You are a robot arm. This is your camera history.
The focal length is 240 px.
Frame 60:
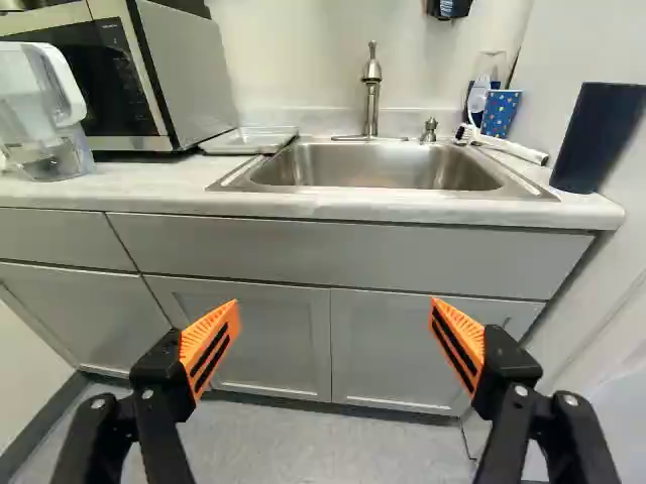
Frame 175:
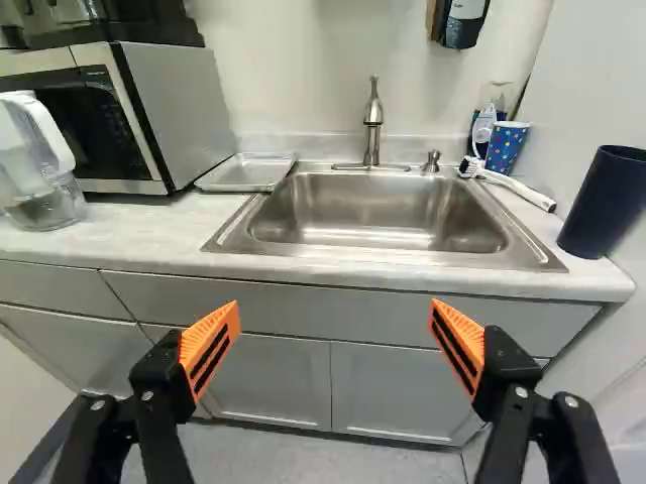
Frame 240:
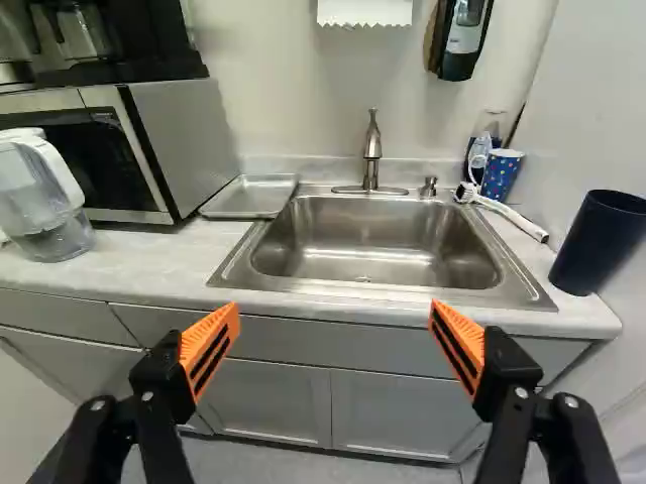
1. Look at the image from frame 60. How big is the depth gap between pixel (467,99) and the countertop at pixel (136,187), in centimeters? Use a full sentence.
The depth of pixel (467,99) exceeds that of the countertop at pixel (136,187) by 28.9 centimetres.
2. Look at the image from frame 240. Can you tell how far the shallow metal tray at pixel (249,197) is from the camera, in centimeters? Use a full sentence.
The estimated depth of the shallow metal tray at pixel (249,197) from the camera is 77.4 centimetres.
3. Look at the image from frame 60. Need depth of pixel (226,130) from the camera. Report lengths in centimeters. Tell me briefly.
Looking through the camera, pixel (226,130) is about 83.5 centimetres away.
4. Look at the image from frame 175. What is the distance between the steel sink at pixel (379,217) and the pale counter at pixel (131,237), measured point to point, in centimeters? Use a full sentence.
A string stretched from the steel sink at pixel (379,217) to the pale counter at pixel (131,237) would measure 66.4 centimetres.
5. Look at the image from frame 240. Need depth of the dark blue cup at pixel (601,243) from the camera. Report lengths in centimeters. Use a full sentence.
In camera coordinates, the dark blue cup at pixel (601,243) has a depth of 35.9 centimetres.
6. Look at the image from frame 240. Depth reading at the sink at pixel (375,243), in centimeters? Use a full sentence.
In camera coordinates, the sink at pixel (375,243) has a depth of 84.9 centimetres.
